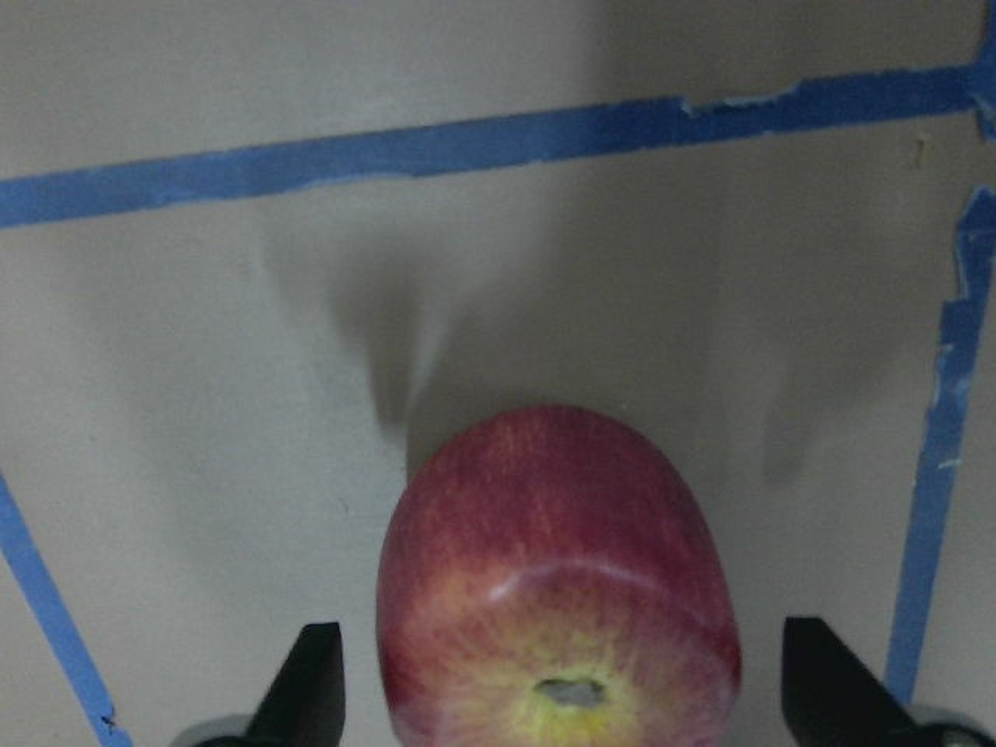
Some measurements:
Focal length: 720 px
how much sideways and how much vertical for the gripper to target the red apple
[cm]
left: 0.3 / up: 2.1

